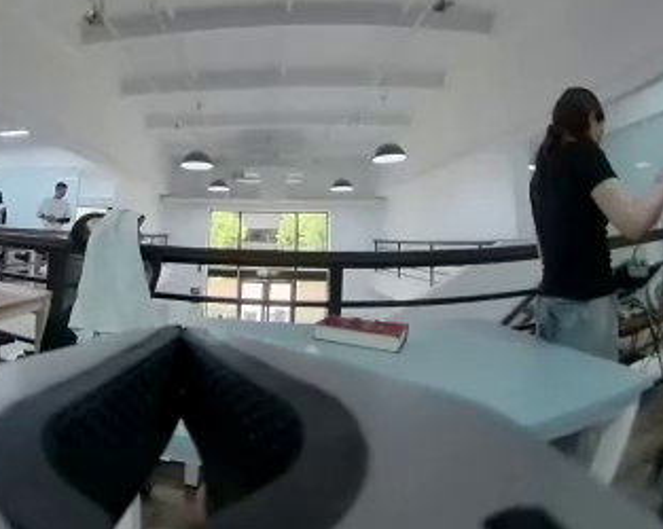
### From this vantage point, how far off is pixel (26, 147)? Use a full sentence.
Seen from the camera, pixel (26, 147) lies at a depth of 3512 mm.

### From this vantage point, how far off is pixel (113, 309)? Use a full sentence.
Seen from the camera, pixel (113, 309) lies at a depth of 987 mm.

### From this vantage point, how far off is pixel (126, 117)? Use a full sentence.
Seen from the camera, pixel (126, 117) lies at a depth of 4328 mm.

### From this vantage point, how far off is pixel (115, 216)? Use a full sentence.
Seen from the camera, pixel (115, 216) lies at a depth of 1042 mm.

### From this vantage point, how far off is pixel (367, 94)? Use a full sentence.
Seen from the camera, pixel (367, 94) lies at a depth of 5422 mm.

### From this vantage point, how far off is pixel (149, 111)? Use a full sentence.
Seen from the camera, pixel (149, 111) lies at a depth of 4831 mm.

